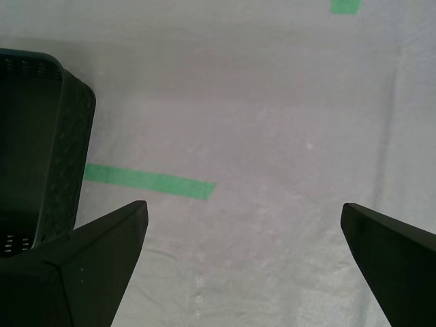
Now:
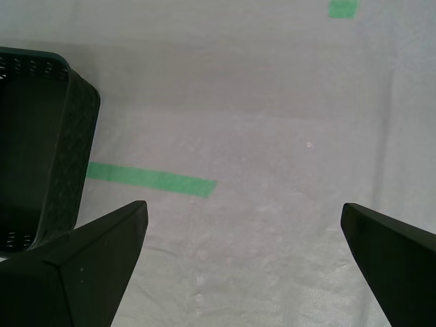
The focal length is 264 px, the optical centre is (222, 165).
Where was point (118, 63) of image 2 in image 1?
[114, 61]
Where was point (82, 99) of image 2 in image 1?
[76, 100]
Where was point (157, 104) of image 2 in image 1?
[154, 104]
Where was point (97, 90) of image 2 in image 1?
[92, 90]
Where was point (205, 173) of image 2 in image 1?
[204, 175]
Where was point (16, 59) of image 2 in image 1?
[7, 59]
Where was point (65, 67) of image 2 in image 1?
[58, 68]
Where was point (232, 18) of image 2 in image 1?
[231, 14]
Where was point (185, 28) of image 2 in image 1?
[182, 24]
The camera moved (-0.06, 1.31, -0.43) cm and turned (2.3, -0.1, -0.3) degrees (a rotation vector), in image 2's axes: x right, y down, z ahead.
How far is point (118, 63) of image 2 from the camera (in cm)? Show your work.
Match in image 1: (114, 61)
Lens distortion: small
Corrected for the turn = (114, 61) rotated by (-2.3, 0.1, 0.3) degrees = (117, 73)
Parallax in y = 73 - 63 = 10 px
Pixels from centre = 73 - 165 = -92 px
Depth = (focal length * move down - pixels from centre * move ahead) / parallax = (264 * 1.31 - (-92) * (-0.43)) / 10 = (345.84 - 39.56) / 10 = 306.28 / 10 = 30.6 cm
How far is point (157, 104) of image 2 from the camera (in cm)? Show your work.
Match in image 1: (154, 104)
Lens distortion: small
Corrected for the turn = (154, 104) rotated by (-2.3, 0.1, 0.3) degrees = (155, 115)
Parallax in y = 115 - 104 = 11 px
Pixels from centre = 115 - 165 = -50 px
Depth = (focal length * move down - pixels from centre * move ahead) / parallax = (264 * 1.31 - (-50) * (-0.43)) / 11 = (345.84 - 21.5) / 11 = 324.34 / 11 = 29.5 cm
